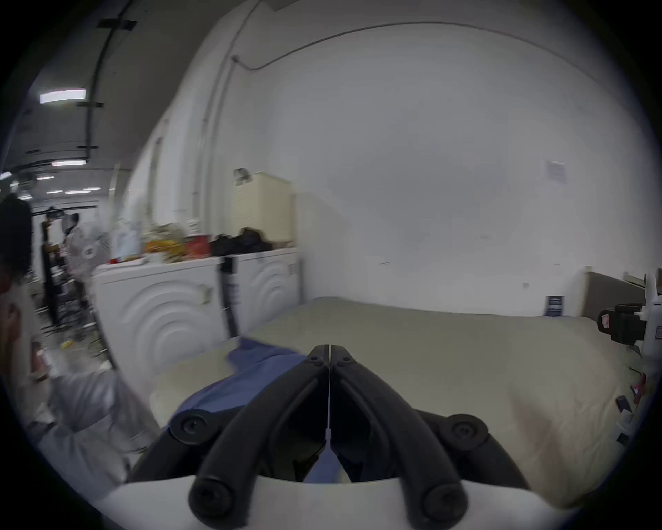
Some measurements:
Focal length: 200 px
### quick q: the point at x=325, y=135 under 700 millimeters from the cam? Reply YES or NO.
NO

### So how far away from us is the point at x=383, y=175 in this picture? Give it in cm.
116.3 centimeters

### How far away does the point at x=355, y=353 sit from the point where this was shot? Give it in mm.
657 millimeters

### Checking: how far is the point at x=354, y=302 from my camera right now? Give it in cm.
125.7 centimeters

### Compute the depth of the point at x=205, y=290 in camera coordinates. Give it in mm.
723 millimeters

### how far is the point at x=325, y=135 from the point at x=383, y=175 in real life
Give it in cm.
57.7 centimeters

